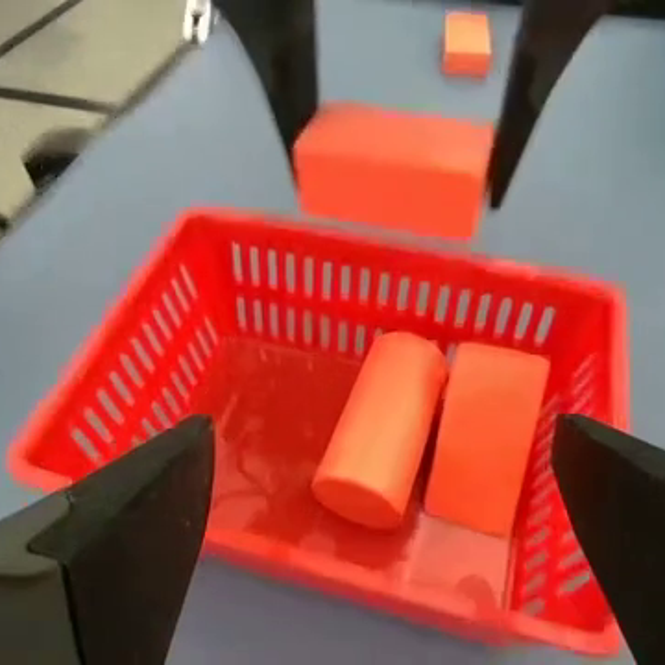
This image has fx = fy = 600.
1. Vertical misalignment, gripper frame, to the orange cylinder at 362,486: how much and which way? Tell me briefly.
0.044 meters down in the tool frame.
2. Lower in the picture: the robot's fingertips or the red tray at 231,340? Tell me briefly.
The robot's fingertips are lower in the picture.
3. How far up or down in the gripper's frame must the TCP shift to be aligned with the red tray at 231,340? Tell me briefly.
It's 0.030 meters down.
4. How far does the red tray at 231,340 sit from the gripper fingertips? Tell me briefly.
About 0.139 meters straight-line.
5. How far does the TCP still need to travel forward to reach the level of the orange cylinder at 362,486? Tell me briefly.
0.049 meters or so.
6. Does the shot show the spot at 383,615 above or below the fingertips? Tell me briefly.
In the shot, the spot at 383,615 is below the fingertips.
